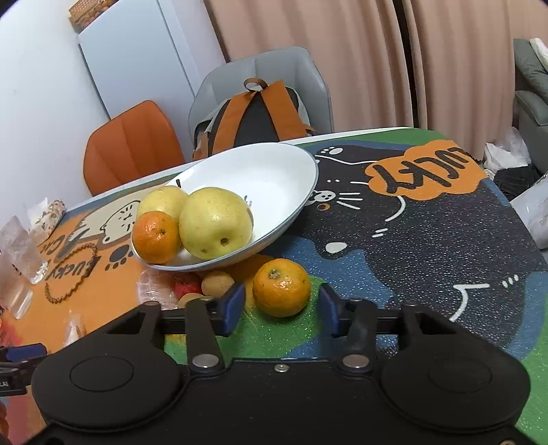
I'd like the distance from the camera to the orange at <281, 287>.
[1] 15 cm
[2] 34 cm
[3] 23 cm
[4] 10 cm
1
Quick check: how far is the bowl at <291, 178> from the surface at <414, 87>?
[1] 523 cm
[2] 70 cm
[3] 137 cm
[4] 268 cm
3
What's farther from the viewpoint: the surface at <443, 125> or the bowl at <291, 178>?
[1] the bowl at <291, 178>
[2] the surface at <443, 125>
2
Which is the far one, the surface at <414, 87> or the surface at <196, 200>?
[1] the surface at <196, 200>
[2] the surface at <414, 87>
2
Report the depth value at the surface at <387, 237>.
[1] 34 cm
[2] 20 cm
2
How far from the surface at <387, 237> is the orange at <281, 287>?
[1] 6 cm
[2] 10 cm
[3] 3 cm
[4] 18 cm
2
Which sits in front relative to the camera, the surface at <104, 41> or the surface at <393, 346>?
[1] the surface at <393, 346>
[2] the surface at <104, 41>
1
